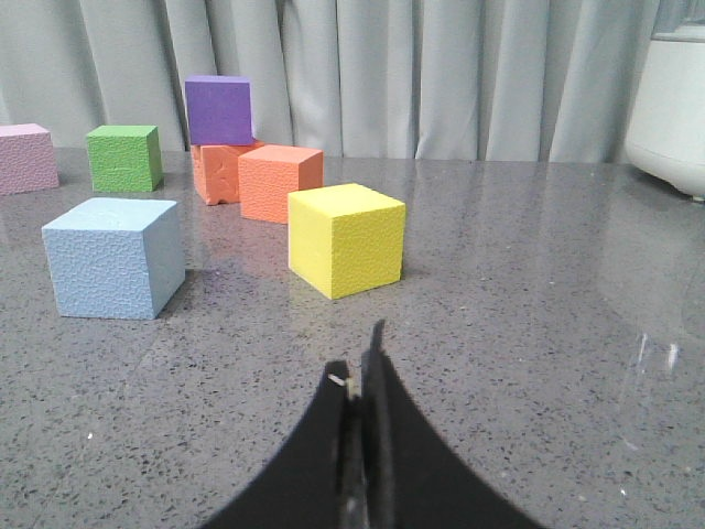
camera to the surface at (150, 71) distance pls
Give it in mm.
Close to 724 mm.

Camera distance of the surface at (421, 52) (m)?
Maybe 0.717 m.

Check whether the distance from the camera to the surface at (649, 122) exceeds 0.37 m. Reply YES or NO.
YES

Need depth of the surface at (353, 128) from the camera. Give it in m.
I'd say 0.755 m.

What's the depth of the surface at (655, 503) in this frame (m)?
Roughly 0.214 m from the viewpoint.

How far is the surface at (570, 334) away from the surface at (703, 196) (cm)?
roughly 35.9 cm

